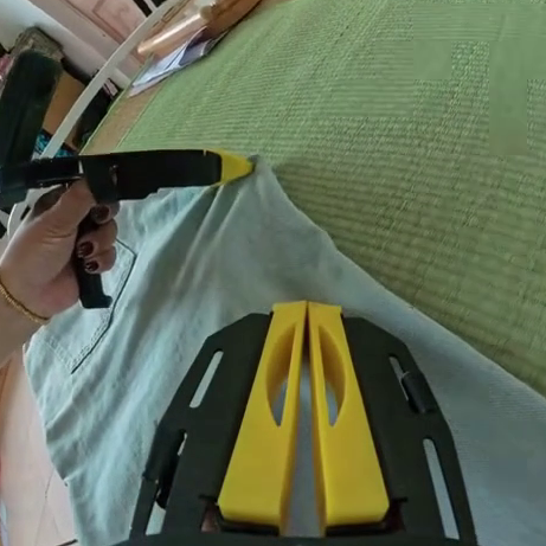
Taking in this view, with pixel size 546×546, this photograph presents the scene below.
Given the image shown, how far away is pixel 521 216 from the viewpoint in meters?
0.183

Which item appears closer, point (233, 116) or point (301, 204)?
point (301, 204)

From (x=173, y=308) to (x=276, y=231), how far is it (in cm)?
13.8

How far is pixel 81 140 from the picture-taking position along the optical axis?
243.7 centimetres

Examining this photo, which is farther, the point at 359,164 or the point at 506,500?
the point at 359,164

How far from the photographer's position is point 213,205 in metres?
0.342

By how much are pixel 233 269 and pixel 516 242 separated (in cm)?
22.0

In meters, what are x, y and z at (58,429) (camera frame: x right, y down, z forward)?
(-0.288, 0.193, 0.358)

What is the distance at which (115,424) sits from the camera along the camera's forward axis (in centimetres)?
31.3

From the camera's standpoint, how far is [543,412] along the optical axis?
11.8 centimetres

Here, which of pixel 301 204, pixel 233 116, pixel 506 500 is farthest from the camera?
pixel 233 116

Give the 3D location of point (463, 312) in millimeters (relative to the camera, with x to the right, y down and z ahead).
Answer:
(118, 22, 185)

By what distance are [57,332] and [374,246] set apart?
0.495 m

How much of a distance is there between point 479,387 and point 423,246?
0.352 ft

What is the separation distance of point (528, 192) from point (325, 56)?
328 mm

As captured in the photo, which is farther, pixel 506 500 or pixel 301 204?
pixel 301 204

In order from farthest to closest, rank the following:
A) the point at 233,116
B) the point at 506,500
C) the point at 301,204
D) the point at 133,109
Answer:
the point at 133,109
the point at 233,116
the point at 301,204
the point at 506,500

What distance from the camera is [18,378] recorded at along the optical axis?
275.5cm

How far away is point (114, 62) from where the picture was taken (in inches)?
37.28

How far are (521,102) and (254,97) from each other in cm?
34.6

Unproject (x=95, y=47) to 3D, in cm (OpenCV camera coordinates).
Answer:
(-126.1, -160.1, 190.5)

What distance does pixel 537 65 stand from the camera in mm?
211

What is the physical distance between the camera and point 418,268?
0.214 m
